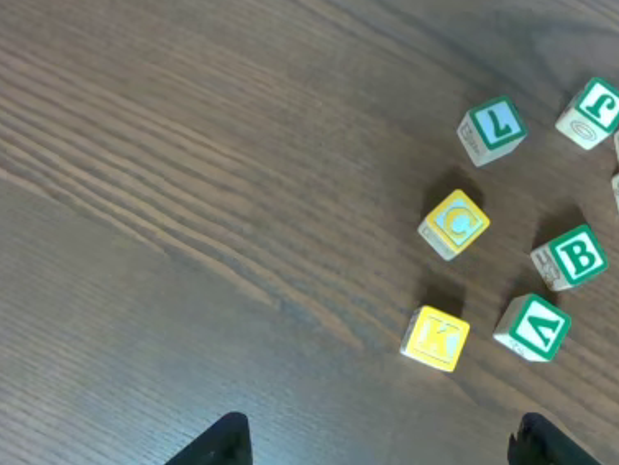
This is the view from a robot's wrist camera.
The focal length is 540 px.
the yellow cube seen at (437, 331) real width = 3.2 cm
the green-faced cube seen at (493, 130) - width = 3.9 cm
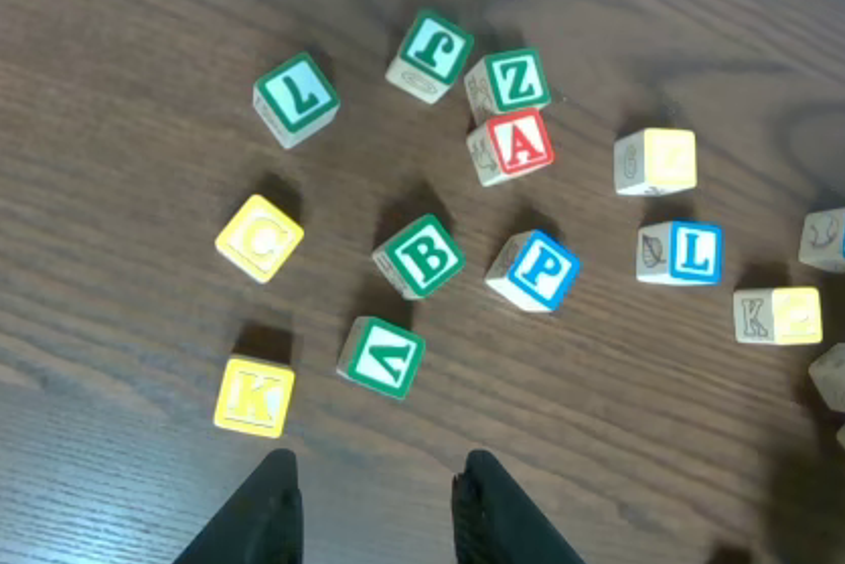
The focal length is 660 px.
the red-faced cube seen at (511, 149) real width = 3.9 cm
